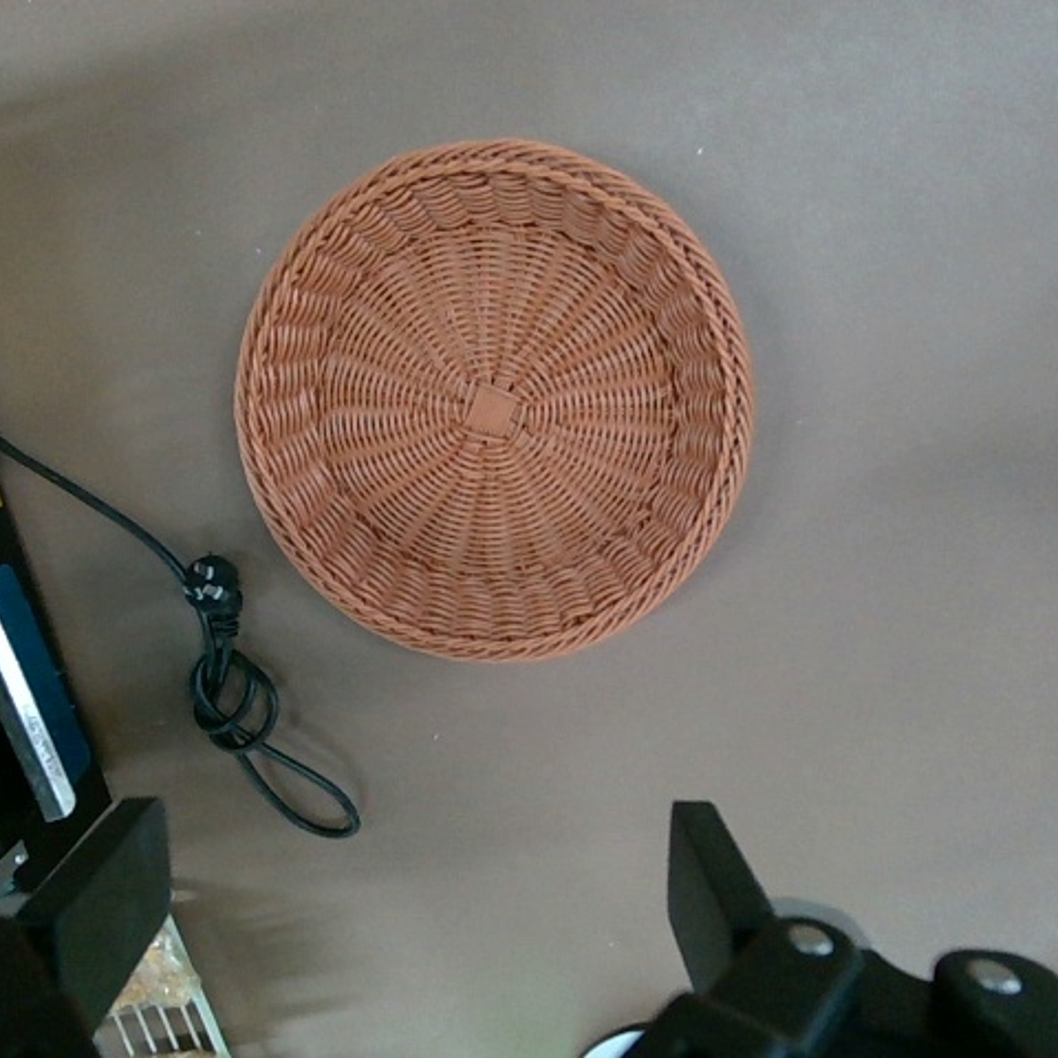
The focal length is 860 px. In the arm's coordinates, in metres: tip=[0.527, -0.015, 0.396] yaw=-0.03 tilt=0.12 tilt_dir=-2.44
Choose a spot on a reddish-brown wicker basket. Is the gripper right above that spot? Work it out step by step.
Reddish-brown wicker basket: at (494, 373)
Going straight down, the gripper lands at: (519, 476)
Offset right in the picture ≈ -0.015 m
Offset up in the picture ≈ 0.063 m
Picture right, in the arm's axes = (cos(yaw), sin(yaw)) = (cos(-0.03), sin(-0.03)) = (1.000, -0.030)
Picture up, in the arm's axes = (-sin(yaw), cos(yaw)) = (0.030, 1.000)
Move = offset right × picture right + offset up × picture up = -0.015 × (1.000, -0.030) + 0.063 × (0.030, 1.000) = (-0.013, 0.063) m
New position = tip + move = (0.527, -0.015) + (-0.013, 0.063) = (0.514, 0.048) m
Distance to move = √((-0.013)² + 0.063²) = 0.064 m
Lined up (within 0.02 m)? 0.064 ≥ 0.02, so no
